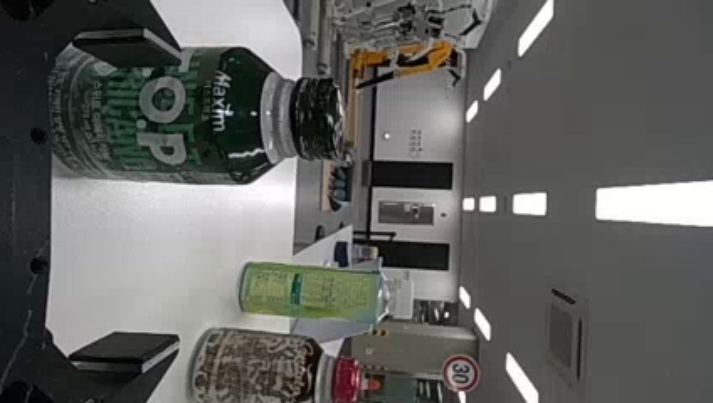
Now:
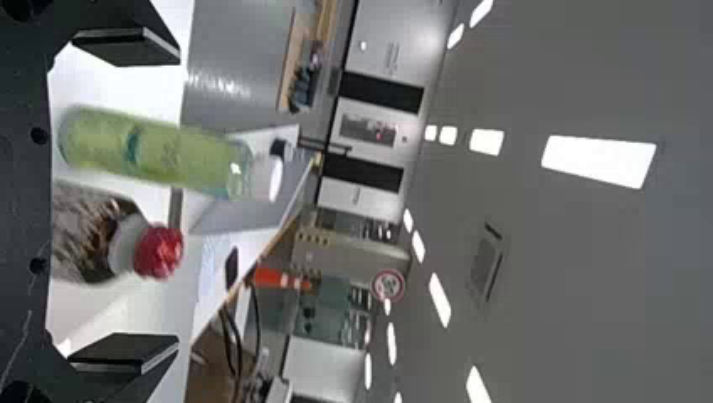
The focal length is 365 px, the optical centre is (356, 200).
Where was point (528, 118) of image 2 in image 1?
[568, 174]
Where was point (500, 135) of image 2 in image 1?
[543, 195]
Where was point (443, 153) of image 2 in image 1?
[486, 222]
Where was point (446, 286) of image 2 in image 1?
[525, 365]
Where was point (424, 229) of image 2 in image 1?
[485, 304]
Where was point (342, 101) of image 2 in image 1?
[376, 190]
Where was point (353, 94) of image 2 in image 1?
[386, 182]
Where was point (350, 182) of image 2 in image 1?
[399, 266]
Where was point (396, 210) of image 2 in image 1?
[449, 288]
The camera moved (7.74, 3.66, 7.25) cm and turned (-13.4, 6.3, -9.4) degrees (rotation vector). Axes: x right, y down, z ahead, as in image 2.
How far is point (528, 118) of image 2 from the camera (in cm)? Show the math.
In image 1: (568, 174)
Lens distortion: small
With the camera's turn undone = (568, 174) rotated by (13.4, -6.3, 9.4) degrees = (531, 121)
Parallax in x = 531 - 528 = 3 px, too small to triangulate
Estimated depth ~ 408.2 cm
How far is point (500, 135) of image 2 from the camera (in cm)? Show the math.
In image 1: (543, 195)
Lens distortion: small
With the camera's turn undone = (543, 195) rotated by (13.4, -6.3, 9.4) degrees = (503, 138)
Parallax in x = 503 - 500 = 3 px, too small to triangulate
Estimated depth ~ 482.7 cm
